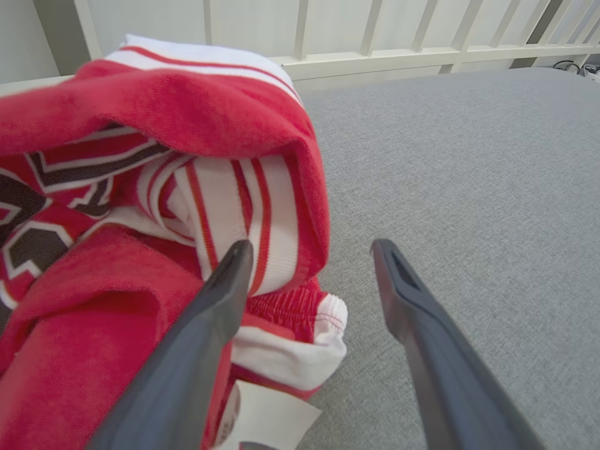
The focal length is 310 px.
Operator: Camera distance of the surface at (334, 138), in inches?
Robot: about 9.9 inches
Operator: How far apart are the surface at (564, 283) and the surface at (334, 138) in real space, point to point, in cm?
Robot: about 18.7 centimetres
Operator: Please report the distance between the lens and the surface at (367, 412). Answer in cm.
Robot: about 13.1 centimetres
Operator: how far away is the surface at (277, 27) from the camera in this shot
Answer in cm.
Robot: about 62.8 centimetres
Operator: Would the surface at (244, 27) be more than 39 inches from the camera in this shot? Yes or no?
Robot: no
